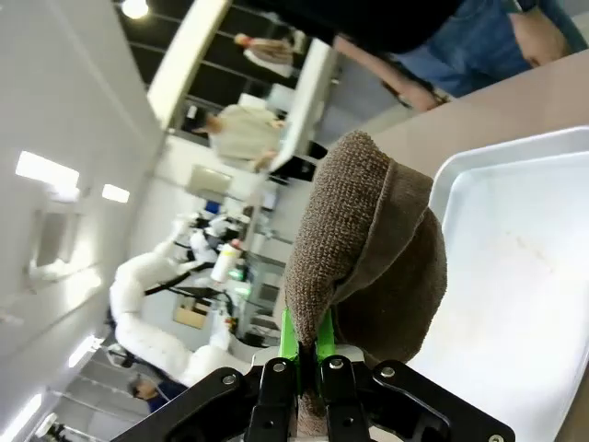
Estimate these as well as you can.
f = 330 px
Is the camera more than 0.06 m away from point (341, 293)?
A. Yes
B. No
A
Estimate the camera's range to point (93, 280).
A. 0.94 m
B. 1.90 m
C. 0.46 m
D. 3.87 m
D
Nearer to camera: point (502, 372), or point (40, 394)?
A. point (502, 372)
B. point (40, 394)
A
